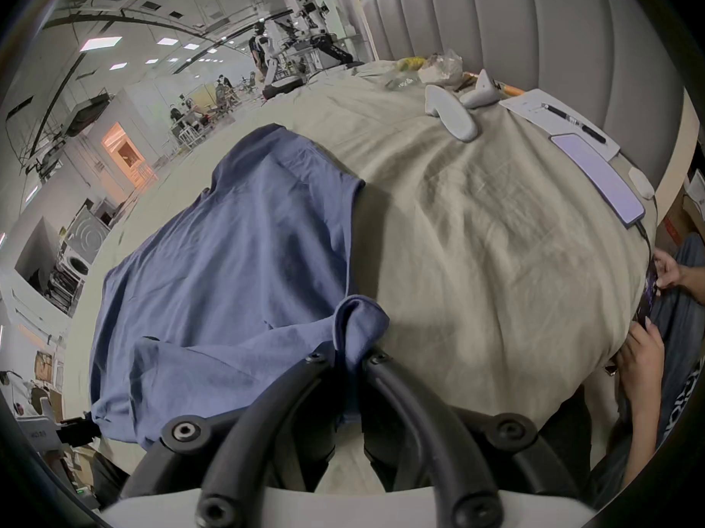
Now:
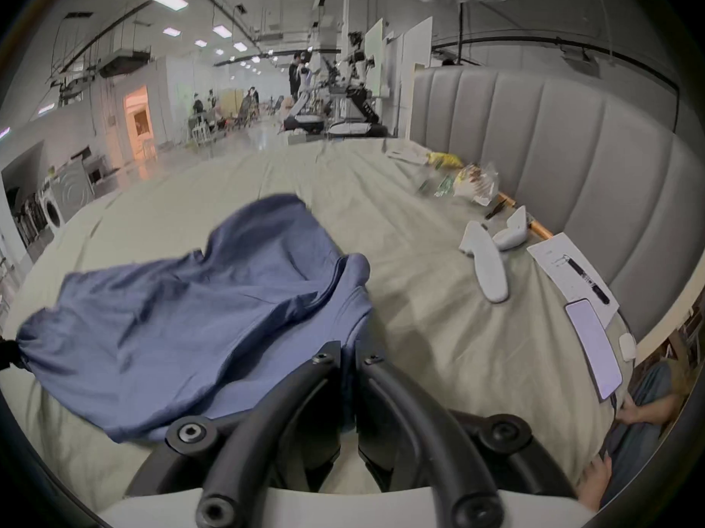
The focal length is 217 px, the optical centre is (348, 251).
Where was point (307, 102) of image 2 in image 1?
[278, 67]
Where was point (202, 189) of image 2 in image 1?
[202, 161]
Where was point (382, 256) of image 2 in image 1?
[354, 134]
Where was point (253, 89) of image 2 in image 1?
[222, 77]
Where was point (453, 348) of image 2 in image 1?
[425, 172]
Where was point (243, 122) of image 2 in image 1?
[224, 110]
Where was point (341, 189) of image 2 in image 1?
[316, 110]
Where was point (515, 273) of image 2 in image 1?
[486, 119]
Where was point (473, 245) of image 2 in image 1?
[435, 104]
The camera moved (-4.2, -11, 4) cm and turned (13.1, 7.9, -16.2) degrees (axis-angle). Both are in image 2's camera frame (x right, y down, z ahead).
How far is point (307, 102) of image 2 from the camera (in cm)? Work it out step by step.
Match in image 1: (278, 67)
Lens distortion: too large to triangulate
Estimated depth ≈ 319.0 cm
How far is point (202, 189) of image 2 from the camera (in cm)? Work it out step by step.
Match in image 1: (202, 161)
Lens distortion: too large to triangulate
Estimated depth ≈ 48.7 cm
